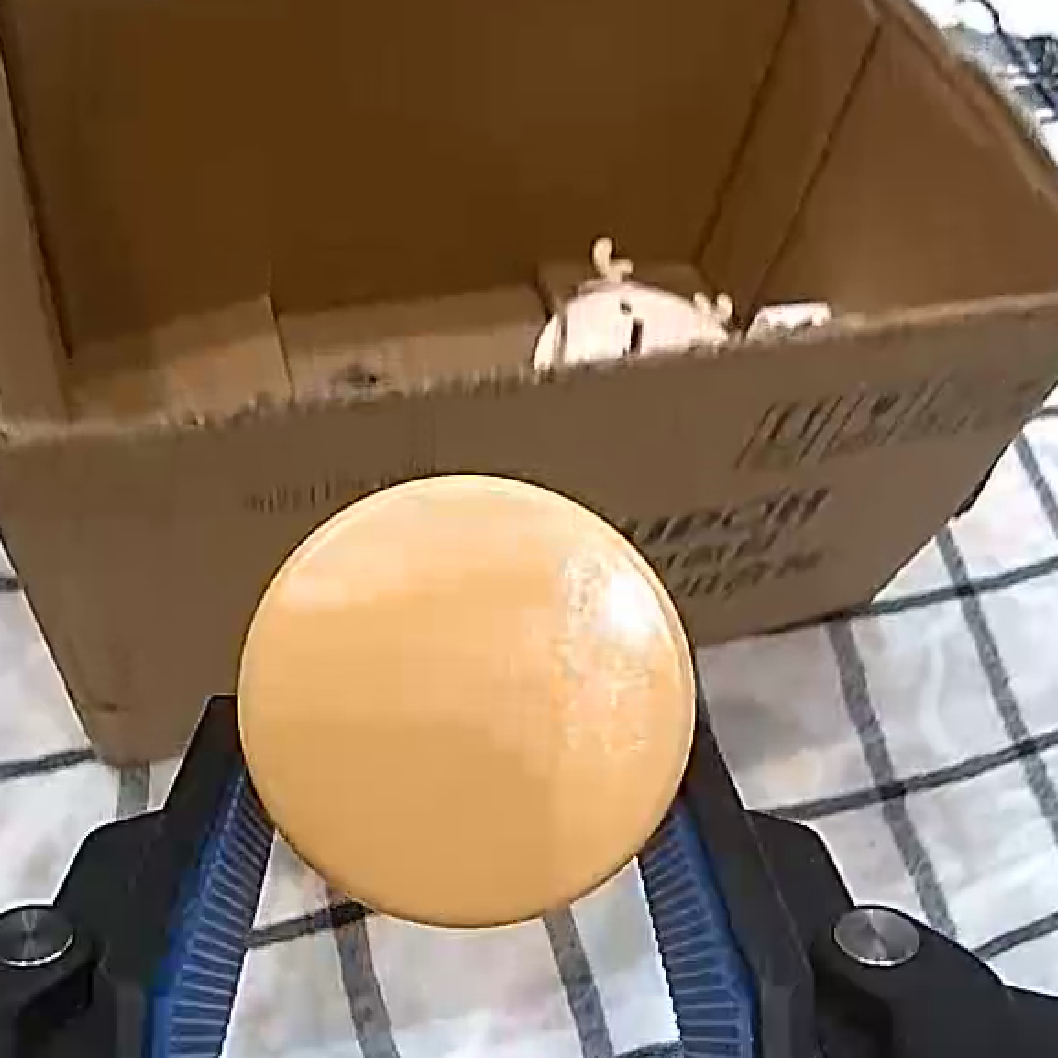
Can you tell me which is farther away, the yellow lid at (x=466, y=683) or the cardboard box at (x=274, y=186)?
the cardboard box
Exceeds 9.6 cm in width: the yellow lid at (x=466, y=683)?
no
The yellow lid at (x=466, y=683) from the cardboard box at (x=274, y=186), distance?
24.3 cm
